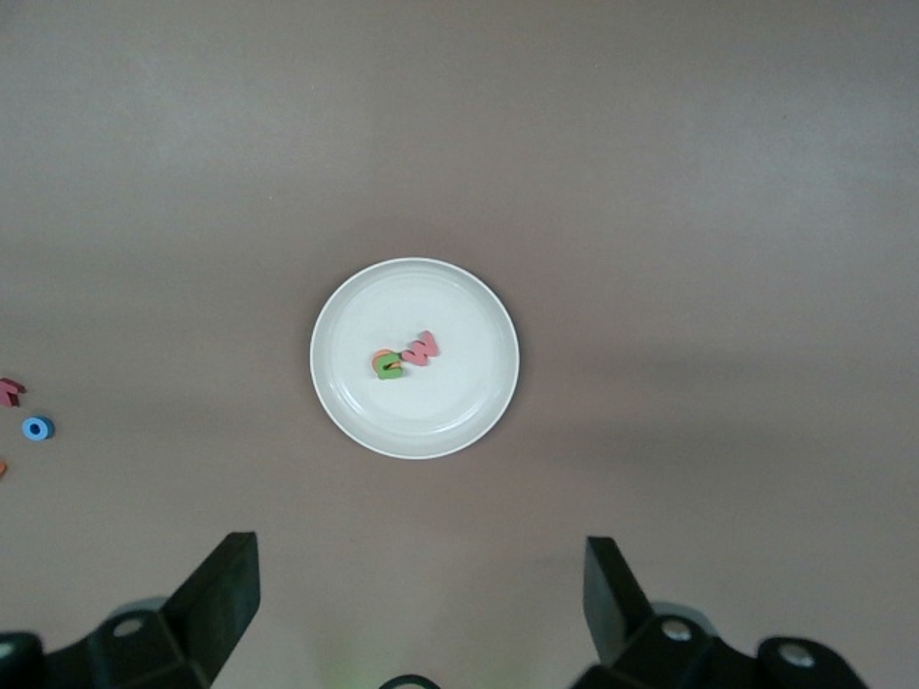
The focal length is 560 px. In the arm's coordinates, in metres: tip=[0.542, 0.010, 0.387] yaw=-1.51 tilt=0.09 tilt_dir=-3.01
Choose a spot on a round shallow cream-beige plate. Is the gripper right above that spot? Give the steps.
Round shallow cream-beige plate: pixel (342, 309)
Going straight down, the gripper lands at: (445, 329)
Error right in the picture ≈ -0.097 m
Error up in the picture ≈ 0.021 m
Picture right, in the arm's axes = (cos(yaw), sin(yaw)) = (cos(-1.51), sin(-1.51)) = (0.061, -0.998)
Picture up, in the arm's axes = (-sin(yaw), cos(yaw)) = (0.998, 0.061)
Move = error right × picture right + error up × picture up = -0.097 × (0.061, -0.998) + 0.021 × (0.998, 0.061) = (0.015, 0.098) m
Goal = tip + move = (0.542, 0.010) + (0.015, 0.098) = (0.557, 0.108) m
Distance to move = √(0.015² + 0.098²) = 0.099 m
Lined up (within 0.02 m)? 0.099 ≥ 0.02, so no
